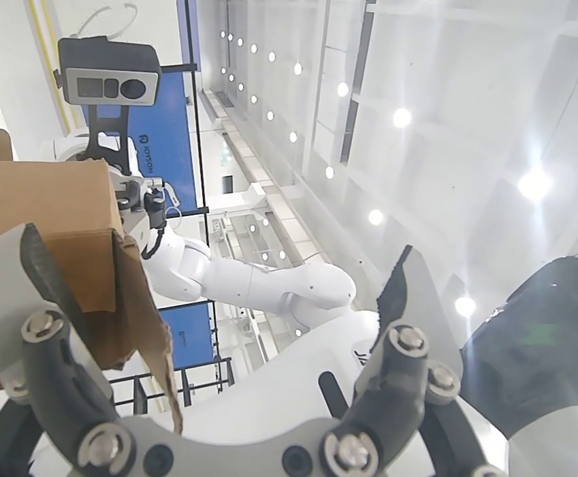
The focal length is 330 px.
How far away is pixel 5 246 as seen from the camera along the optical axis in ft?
0.26

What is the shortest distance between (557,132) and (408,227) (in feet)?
6.30

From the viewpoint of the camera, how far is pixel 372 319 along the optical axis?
519 mm

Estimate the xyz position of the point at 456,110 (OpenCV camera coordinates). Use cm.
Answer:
(200.5, -153.7, 419.3)

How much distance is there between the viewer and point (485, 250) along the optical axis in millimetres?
4417

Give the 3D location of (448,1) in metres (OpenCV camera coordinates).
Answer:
(1.860, -2.734, 3.902)

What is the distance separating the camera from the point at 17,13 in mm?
1745

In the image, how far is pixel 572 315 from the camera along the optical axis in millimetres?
468

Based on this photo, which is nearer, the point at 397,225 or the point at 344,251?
the point at 397,225

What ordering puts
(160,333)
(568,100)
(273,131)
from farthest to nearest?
(273,131) → (568,100) → (160,333)

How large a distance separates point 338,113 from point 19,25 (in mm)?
4609

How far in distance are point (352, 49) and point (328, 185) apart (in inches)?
87.08

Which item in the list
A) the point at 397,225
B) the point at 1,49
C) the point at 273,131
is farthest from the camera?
the point at 273,131

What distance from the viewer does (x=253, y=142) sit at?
295.77 inches

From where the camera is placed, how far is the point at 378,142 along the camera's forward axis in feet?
16.70

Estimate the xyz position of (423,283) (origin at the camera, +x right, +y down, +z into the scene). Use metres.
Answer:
(0.041, 0.014, 0.109)

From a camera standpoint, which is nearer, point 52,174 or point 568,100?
point 52,174

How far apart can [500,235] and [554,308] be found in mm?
4325

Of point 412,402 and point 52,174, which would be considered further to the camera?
point 52,174

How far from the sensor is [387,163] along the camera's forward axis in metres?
5.07

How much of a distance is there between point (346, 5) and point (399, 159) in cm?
250.3

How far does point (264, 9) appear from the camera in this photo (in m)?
6.38

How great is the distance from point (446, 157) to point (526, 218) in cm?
110.9
